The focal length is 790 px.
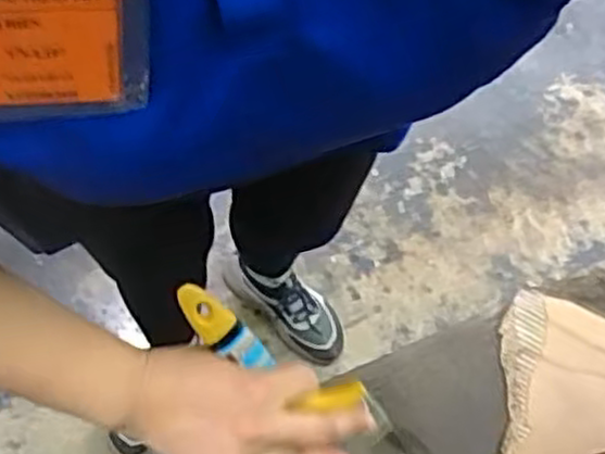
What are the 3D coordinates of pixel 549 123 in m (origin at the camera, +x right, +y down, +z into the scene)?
(0.511, -0.218, 1.731)

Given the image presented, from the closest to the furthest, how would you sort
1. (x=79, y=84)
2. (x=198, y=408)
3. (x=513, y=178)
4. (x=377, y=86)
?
(x=79, y=84) < (x=377, y=86) < (x=198, y=408) < (x=513, y=178)

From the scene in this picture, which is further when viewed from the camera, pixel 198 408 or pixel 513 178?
pixel 513 178

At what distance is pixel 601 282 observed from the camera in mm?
1133

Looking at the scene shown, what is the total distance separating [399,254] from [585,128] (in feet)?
1.688

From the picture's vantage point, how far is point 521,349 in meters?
1.061

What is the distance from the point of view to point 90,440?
1313 millimetres

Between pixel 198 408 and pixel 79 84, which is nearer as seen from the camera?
pixel 79 84

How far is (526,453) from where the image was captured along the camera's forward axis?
1000mm

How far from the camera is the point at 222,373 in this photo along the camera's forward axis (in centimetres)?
52.0

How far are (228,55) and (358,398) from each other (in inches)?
12.82

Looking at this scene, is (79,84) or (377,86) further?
(377,86)

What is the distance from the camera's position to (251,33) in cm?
30.2

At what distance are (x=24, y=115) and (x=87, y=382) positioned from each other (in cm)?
24.1

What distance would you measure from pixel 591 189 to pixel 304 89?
146.9cm

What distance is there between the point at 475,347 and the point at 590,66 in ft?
3.195

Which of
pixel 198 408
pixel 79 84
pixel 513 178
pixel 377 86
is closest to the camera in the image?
pixel 79 84

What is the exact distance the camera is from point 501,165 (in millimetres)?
1680

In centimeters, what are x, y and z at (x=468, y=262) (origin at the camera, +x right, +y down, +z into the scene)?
(31.5, 6.8, 157.2)

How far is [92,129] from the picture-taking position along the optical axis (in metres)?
0.322

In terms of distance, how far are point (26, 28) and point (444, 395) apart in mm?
859

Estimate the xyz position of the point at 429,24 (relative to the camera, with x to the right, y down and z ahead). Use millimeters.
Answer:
(48, -78, 311)

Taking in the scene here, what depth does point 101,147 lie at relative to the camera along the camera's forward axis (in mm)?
333
